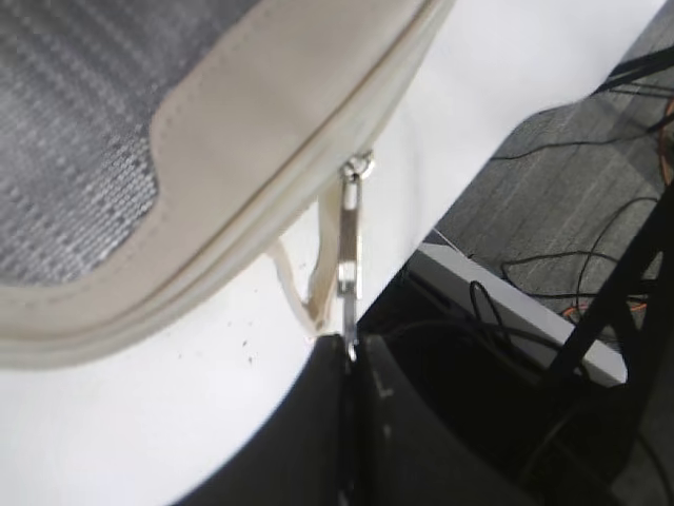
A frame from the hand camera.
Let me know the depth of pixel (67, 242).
Approximately 10.3 cm.
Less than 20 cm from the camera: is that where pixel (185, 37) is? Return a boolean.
true
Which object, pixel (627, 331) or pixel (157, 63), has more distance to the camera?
Looks like pixel (627, 331).
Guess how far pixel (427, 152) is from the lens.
I'd say 27.2 cm.
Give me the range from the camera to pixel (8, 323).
About 10.2 cm.
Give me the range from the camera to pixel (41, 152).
Somewhere near 10.1 cm.
